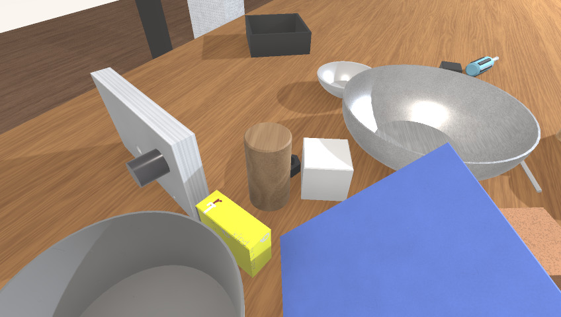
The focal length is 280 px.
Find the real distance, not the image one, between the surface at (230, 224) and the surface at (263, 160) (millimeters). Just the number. 60
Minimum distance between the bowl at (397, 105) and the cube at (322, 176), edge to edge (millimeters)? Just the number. 12
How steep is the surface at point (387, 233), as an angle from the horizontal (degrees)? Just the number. 44
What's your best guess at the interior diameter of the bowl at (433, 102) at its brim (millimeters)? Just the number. 203
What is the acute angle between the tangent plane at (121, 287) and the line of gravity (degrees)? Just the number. 90
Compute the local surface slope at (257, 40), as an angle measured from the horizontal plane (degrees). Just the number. 90
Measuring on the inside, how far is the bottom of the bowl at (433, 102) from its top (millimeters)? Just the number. 62
